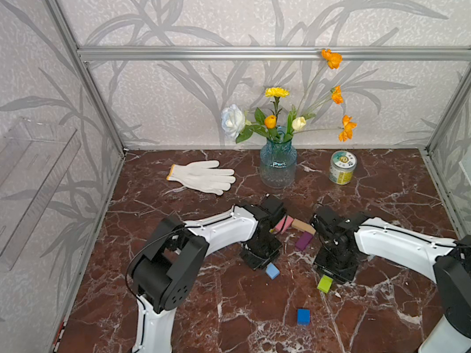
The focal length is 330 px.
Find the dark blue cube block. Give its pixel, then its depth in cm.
(304, 316), 84.7 cm
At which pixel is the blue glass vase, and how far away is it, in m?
(278, 160), 1.034 m
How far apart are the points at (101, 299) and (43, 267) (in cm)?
16.9
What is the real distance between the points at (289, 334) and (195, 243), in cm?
45.5
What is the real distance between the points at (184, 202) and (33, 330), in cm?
50.9
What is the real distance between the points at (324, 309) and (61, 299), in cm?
72.9
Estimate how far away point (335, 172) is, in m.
1.095
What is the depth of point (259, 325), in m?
0.833
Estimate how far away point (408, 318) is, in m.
0.848
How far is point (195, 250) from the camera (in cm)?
51.1
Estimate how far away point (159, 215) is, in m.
1.050
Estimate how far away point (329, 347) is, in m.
0.802
